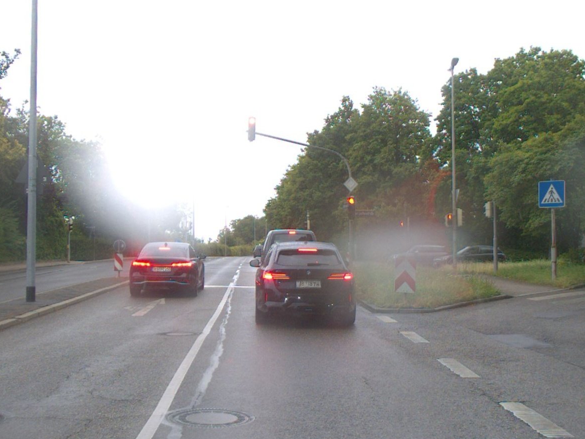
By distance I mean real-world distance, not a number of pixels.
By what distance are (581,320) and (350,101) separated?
212 ft

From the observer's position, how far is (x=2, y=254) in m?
45.1

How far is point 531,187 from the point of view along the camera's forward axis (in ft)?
102

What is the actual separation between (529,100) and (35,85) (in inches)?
1604

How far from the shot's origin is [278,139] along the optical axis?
3046 cm

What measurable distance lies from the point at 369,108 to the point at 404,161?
5650mm

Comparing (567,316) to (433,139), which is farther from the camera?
(433,139)

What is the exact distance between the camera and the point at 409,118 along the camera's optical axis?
7015cm

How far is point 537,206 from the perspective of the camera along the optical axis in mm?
29358

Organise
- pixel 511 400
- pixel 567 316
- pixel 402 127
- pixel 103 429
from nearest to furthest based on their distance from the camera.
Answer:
pixel 103 429 < pixel 511 400 < pixel 567 316 < pixel 402 127

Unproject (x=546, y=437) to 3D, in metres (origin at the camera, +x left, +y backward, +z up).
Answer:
(-2.03, -6.42, -1.67)

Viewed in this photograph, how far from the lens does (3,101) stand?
40150 mm

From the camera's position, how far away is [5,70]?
129ft

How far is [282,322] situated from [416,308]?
4401 mm

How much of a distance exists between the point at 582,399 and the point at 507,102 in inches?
2104

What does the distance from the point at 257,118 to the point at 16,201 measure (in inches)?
1032

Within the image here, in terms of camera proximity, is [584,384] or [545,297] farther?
[545,297]

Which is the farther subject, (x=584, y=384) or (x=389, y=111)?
(x=389, y=111)

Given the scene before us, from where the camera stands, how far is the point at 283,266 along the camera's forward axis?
1453cm

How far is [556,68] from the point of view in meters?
54.3

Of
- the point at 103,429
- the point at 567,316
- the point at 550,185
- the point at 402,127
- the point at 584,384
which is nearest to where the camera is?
the point at 103,429

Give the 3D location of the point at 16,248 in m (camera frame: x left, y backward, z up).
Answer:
(16.16, -47.27, -1.60)

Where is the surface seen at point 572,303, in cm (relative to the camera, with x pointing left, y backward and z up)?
(-688, -1980, -197)
